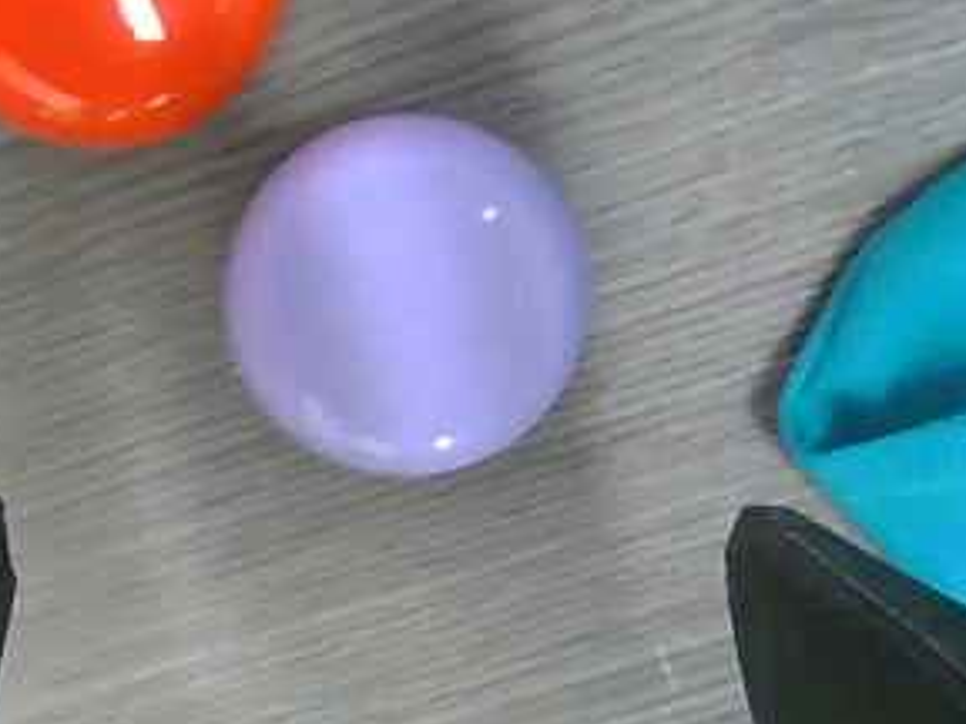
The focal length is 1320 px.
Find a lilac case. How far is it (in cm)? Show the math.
Pixel: (404, 293)
Edge pixels: (223, 296), (588, 296)
Size in the image = 588 − 223 = 365 px
Real size ≈ 4.9 cm
Depth = focal length × real size / size in the image = 1320 × 4.9 / 365 = 17.7 cm
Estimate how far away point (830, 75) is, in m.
0.184
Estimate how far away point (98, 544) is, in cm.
20.3
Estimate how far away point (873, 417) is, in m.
0.187
